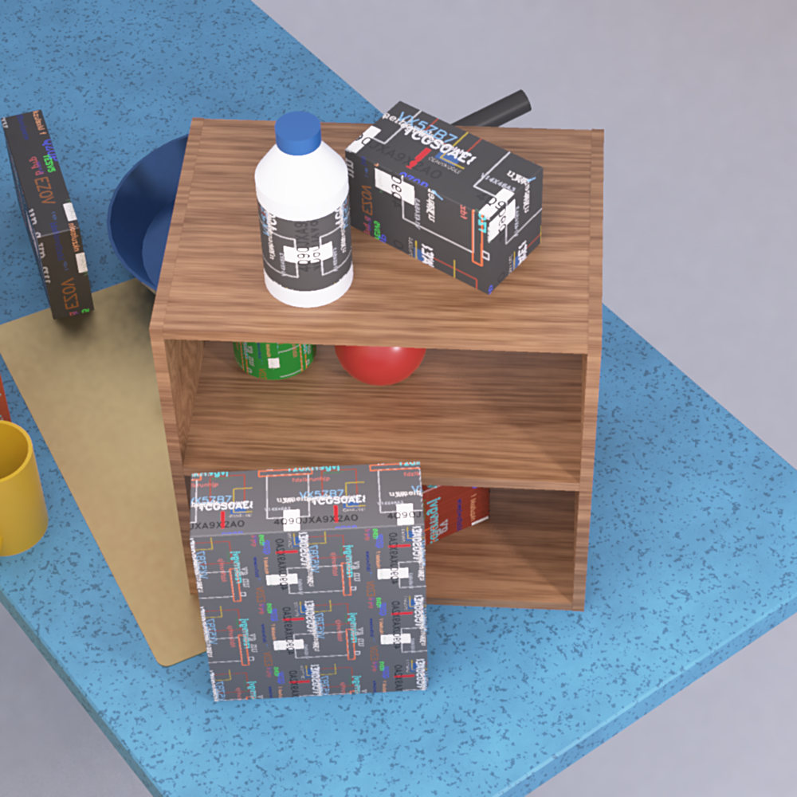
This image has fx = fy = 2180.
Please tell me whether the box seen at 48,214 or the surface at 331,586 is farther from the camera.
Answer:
The box seen at 48,214
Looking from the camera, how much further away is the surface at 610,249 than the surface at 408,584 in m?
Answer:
About 1.28 m
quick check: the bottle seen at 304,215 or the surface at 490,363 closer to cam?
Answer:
The bottle seen at 304,215
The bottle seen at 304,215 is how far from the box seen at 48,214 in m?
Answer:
About 0.49 m
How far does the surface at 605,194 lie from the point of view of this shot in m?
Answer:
About 2.90 m
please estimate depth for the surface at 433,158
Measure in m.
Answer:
About 1.49 m
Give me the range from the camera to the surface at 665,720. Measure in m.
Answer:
About 2.33 m
